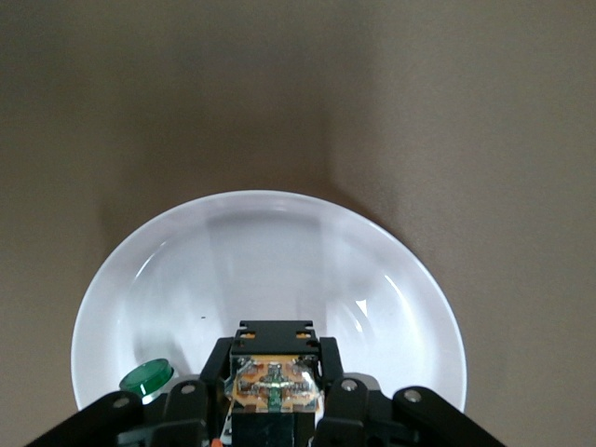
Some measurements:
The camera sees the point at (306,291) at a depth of 17 cm.
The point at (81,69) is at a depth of 16 cm.
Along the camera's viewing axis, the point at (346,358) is 18 cm out.
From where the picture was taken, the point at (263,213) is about 16 cm away.
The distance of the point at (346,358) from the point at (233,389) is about 7 cm.
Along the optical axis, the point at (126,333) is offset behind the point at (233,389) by 5 cm.
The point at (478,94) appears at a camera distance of 16 cm.
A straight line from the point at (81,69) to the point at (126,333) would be 13 cm long.
